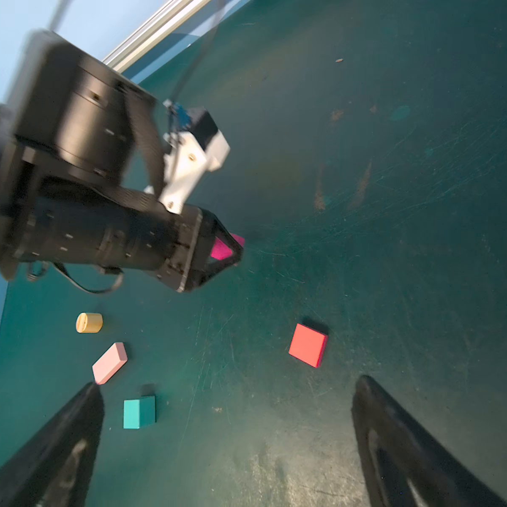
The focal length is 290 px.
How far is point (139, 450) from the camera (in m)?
0.382
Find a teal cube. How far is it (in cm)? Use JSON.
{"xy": [140, 409], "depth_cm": 36.5}
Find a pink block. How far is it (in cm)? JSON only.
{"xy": [109, 363], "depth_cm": 43.5}
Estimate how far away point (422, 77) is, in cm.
30.8
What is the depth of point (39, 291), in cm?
63.8
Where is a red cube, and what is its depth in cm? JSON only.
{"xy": [309, 340], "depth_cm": 28.8}
